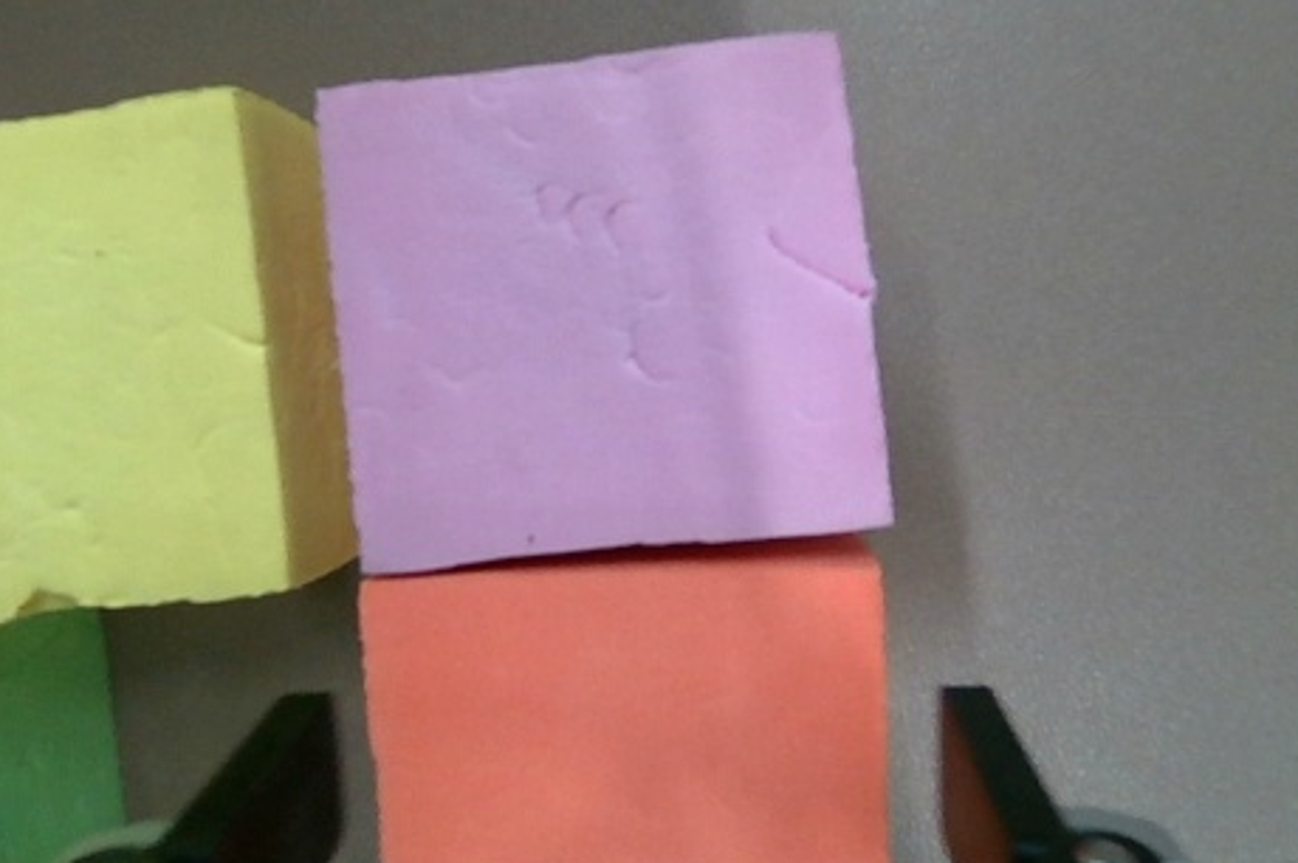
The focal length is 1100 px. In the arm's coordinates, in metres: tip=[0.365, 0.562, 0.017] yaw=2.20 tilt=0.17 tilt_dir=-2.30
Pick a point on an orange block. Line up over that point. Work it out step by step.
Orange block: pixel (633, 743)
Going straight down, the gripper lands at: (640, 714)
Gap right in the image ≈ 0.003 m
Gap up in the image ≈ 0.009 m (measured parallel to the ground, though from here the point appears below the landing spot)
Image right, in the arm's axes = (cos(yaw), sin(yaw)) = (cos(2.20), sin(2.20)) = (-0.589, 0.808)
Image up, in the arm's axes = (-sin(yaw), cos(yaw)) = (-0.808, -0.589)
Move = gap right · image right + gap up · image up = 0.003 · (-0.589, 0.808) + 0.009 · (-0.808, -0.589) = (-0.009, -0.003) m
New position = tip + move = (0.365, 0.562) + (-0.009, -0.003) = (0.356, 0.559) m
Length of the move = √((-0.009)² + (-0.003)²) = 0.009 m
Already lined up (within 0.02 m)? 0.009 < 0.02, so yes
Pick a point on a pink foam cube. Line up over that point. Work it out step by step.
Pink foam cube: pixel (602, 277)
Going straight down, the gripper lands at: (640, 714)
Gap right in the image ≈ 0.000 m
Gap up in the image ≈ 0.062 m
Image right, in the arm's axes = (cos(yaw), sin(yaw)) = (cos(2.20), sin(2.20)) = (-0.589, 0.808)
Image up, in the arm's axes = (-sin(yaw), cos(yaw)) = (-0.808, -0.589)
Move = gap right · image right + gap up · image up = 0.000 · (-0.589, 0.808) + 0.062 · (-0.808, -0.589) = (-0.050, -0.037) m
New position = tip + move = (0.365, 0.562) + (-0.050, -0.037) = (0.315, 0.525) m
Length of the move = √((-0.050)² + (-0.037)²) = 0.062 m
Already lined up (within 0.02 m)? 0.062 ≥ 0.02, so no
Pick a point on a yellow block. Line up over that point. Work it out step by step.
Yellow block: pixel (74, 390)
Going straight down, the gripper lands at: (640, 714)
Gap right in the image ≈ -0.063 m
Gap up in the image ≈ 0.050 m
Image right, in the arm's axes = (cos(yaw), sin(yaw)) = (cos(2.20), sin(2.20)) = (-0.589, 0.808)
Image up, in the arm's axes = (-sin(yaw), cos(yaw)) = (-0.808, -0.589)
Move = gap right · image right + gap up · image up = -0.063 · (-0.589, 0.808) + 0.050 · (-0.808, -0.589) = (-0.003, -0.080) m
New position = tip + move = (0.365, 0.562) + (-0.003, -0.080) = (0.362, 0.482) m
Length of the move = √((-0.003)² + (-0.080)²) = 0.080 m
Already lined up (within 0.02 m)? 0.080 ≥ 0.02, so no
